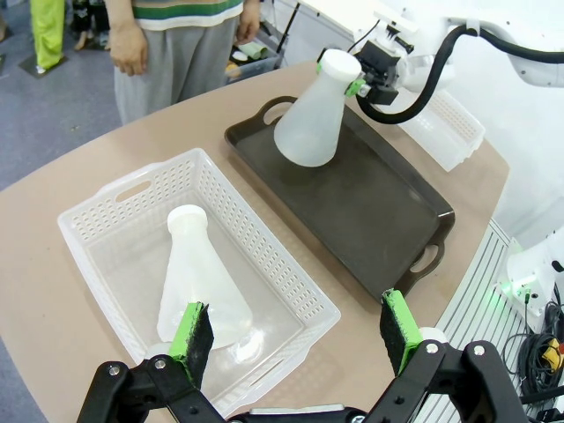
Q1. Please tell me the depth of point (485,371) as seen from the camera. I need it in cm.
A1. That's 7.6 cm.

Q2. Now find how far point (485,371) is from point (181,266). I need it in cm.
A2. Roughly 31.5 cm.

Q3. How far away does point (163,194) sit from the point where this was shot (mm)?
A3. The camera is 422 mm from point (163,194).

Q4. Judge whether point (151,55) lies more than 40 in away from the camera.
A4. No

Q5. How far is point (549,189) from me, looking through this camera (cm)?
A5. The camera is 112.6 cm from point (549,189).

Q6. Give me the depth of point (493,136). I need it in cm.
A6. Around 125.9 cm.

